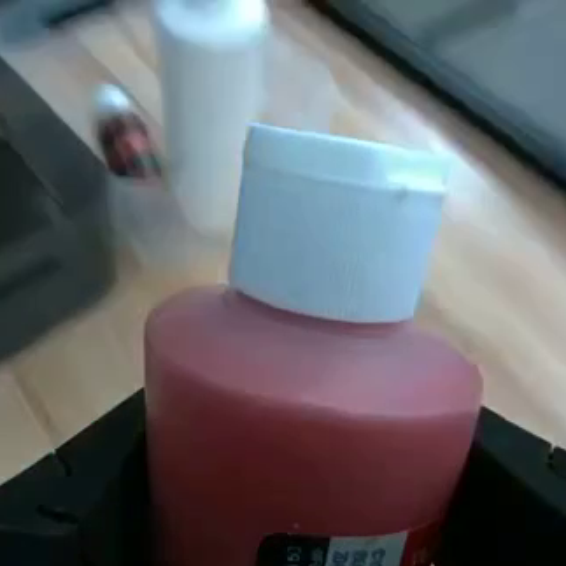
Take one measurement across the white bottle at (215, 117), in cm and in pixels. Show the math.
Actual size ≈ 5.2 cm
Endpoints: (163, 117), (258, 117)
Size in the image = 258 - 163 = 95 px
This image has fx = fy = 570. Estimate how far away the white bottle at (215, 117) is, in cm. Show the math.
Depth = focal length · actual size / size in the image = 570 · 5.2 / 95 = 31.2 cm
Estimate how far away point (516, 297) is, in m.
0.341
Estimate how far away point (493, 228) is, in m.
0.368
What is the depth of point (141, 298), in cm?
33.5
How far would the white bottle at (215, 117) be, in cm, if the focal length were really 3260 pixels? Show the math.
Depth = focal length · actual size / size in the image = 3260 · 5.2 / 95 = 178.4 cm
